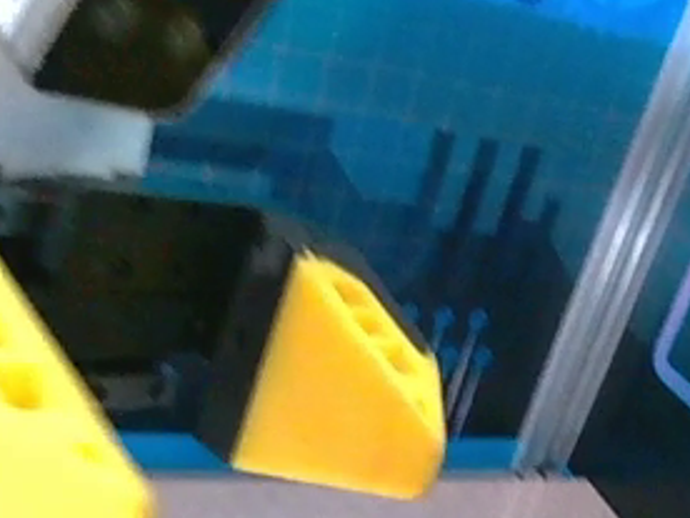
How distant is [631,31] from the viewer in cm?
84.0

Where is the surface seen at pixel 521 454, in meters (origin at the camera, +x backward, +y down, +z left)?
(-1.001, 0.204, -0.185)

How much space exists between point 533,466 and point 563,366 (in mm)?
118

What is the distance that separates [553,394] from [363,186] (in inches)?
12.35

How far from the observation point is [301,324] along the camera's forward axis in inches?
9.38

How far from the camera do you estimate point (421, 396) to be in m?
0.22

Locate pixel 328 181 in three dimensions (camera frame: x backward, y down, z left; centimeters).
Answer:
(-81.2, -6.1, 1.2)

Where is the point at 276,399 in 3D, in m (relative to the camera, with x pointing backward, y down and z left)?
(-0.243, 0.035, 0.017)

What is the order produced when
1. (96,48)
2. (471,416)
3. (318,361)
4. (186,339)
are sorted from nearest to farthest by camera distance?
(96,48)
(318,361)
(186,339)
(471,416)

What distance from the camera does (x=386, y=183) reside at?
2.720 feet

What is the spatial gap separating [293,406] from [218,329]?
34mm

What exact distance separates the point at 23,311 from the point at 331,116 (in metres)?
0.64

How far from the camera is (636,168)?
2.920 ft

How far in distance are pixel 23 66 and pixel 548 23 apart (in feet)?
2.23

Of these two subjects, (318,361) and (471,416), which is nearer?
(318,361)

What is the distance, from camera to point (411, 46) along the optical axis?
2.575ft

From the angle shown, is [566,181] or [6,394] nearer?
[6,394]

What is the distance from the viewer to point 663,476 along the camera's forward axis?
856 millimetres

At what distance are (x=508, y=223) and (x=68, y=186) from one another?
2.296 ft

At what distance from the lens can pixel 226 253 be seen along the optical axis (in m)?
0.25

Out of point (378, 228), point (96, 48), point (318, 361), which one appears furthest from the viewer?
point (378, 228)

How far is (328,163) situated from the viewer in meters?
0.81

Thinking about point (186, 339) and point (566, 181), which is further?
point (566, 181)
